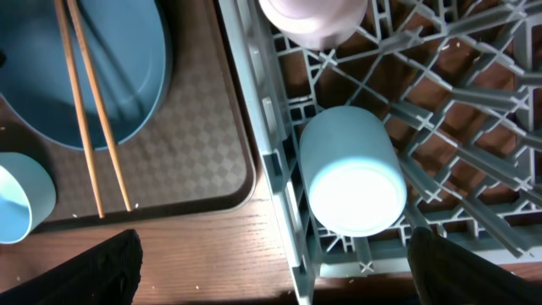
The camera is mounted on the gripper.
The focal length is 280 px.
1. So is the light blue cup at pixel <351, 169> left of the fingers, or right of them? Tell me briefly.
Right!
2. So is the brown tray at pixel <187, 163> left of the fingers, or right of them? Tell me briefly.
Left!
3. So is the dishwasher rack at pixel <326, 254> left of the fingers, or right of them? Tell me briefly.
Right!
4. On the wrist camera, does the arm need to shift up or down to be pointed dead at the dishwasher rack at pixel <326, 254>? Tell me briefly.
Down, toward the dishwasher rack at pixel <326, 254>.
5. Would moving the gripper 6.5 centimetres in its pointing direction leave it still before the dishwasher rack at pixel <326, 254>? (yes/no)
Yes.
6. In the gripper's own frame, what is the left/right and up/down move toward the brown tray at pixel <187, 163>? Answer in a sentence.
The gripper should go 9.5 centimetres to the left and 7.5 centimetres down.
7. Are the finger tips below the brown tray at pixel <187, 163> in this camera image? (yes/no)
Yes.
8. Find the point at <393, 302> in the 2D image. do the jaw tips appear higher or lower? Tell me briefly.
In the 2D image, the jaw tips appear higher than the point at <393, 302>.
